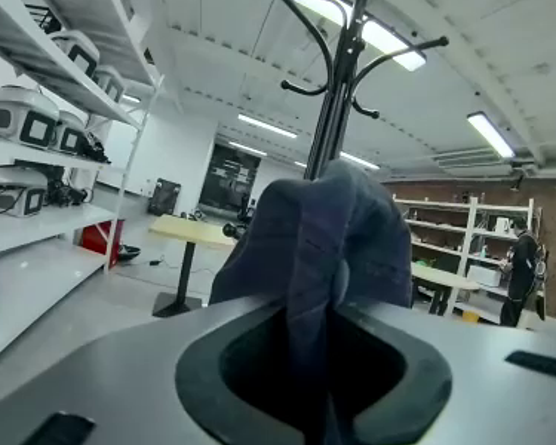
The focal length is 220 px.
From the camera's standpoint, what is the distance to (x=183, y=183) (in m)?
4.82

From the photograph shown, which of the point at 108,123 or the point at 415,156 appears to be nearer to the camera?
the point at 108,123

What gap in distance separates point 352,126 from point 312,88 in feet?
4.06

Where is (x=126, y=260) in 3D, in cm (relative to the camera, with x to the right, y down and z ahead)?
(-164.9, 45.5, 226.0)

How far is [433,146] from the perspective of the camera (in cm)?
325.5

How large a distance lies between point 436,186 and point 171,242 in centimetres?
498.1

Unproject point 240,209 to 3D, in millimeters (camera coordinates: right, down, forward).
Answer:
(-854, -280, 5134)

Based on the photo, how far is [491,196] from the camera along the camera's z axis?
2869mm

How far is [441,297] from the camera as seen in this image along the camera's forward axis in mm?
2160

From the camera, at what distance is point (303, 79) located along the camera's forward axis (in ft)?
8.56

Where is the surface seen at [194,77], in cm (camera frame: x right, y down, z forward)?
(-152.1, -247.1, 331.4)

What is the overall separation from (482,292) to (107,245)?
206.73 inches

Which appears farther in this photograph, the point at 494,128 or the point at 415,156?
the point at 415,156

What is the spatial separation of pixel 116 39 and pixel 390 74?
101.00 inches

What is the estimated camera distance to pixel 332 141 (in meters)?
0.36

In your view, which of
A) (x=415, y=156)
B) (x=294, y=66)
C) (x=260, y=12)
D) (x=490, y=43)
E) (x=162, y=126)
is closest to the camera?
(x=490, y=43)

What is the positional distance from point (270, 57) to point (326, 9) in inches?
56.45

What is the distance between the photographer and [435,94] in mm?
1953

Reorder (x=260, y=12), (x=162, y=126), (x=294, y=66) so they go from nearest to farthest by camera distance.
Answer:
(x=260, y=12) < (x=294, y=66) < (x=162, y=126)

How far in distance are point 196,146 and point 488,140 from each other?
5.14 meters

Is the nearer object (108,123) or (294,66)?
(108,123)

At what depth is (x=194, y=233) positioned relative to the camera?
1611mm

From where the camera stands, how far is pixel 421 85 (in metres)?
1.90
